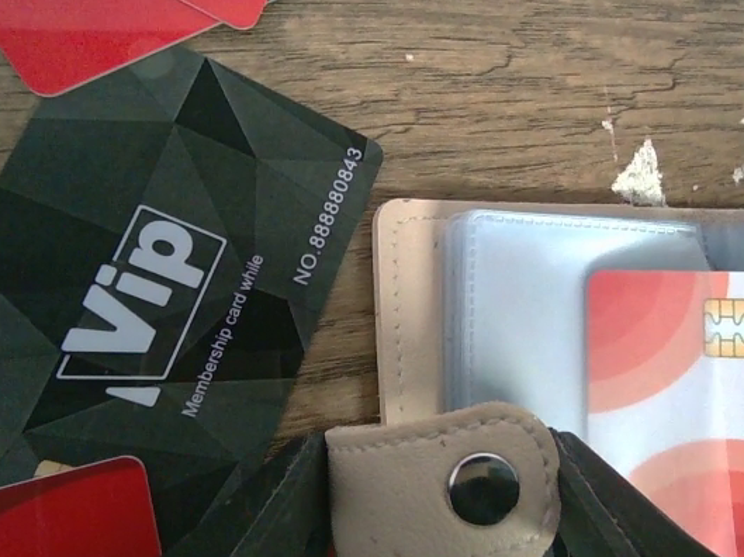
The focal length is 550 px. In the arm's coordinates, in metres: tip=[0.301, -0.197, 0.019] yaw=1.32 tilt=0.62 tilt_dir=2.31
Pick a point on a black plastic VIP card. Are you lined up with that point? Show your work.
Black plastic VIP card: at (170, 213)
Where the gripper would land, going straight down: (435, 467)
Gap right in the image ≈ -0.043 m
Gap up in the image ≈ 0.044 m
Image right, in the arm's axes = (cos(yaw), sin(yaw)) = (cos(1.32), sin(1.32)) = (0.248, 0.969)
Image up, in the arm's axes = (-sin(yaw), cos(yaw)) = (-0.969, 0.248)
Move = gap right × image right + gap up × image up = -0.043 × (0.248, 0.969) + 0.044 × (-0.969, 0.248) = (-0.053, -0.031) m
Goal = tip + move = (0.301, -0.197) + (-0.053, -0.031) = (0.248, -0.228) m
Distance to move = √((-0.053)² + (-0.031)²) = 0.061 m
Lined up (within 0.02 m)? 0.061 ≥ 0.02, so no
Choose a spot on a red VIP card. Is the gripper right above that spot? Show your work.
Red VIP card: at (68, 535)
Where the gripper would land, going straight down: (435, 467)
Gap right in the image ≈ -0.056 m
Gap up in the image ≈ -0.007 m
Image right, in the arm's axes = (cos(yaw), sin(yaw)) = (cos(1.32), sin(1.32)) = (0.248, 0.969)
Image up, in the arm's axes = (-sin(yaw), cos(yaw)) = (-0.969, 0.248)
Move = gap right × image right + gap up × image up = -0.056 × (0.248, 0.969) + (-0.007) × (-0.969, 0.248) = (-0.007, -0.056) m
Goal = tip + move = (0.301, -0.197) + (-0.007, -0.056) = (0.294, -0.253) m
Distance to move = √((-0.007)² + (-0.056)²) = 0.056 m
Lined up (within 0.02 m)? 0.056 ≥ 0.02, so no
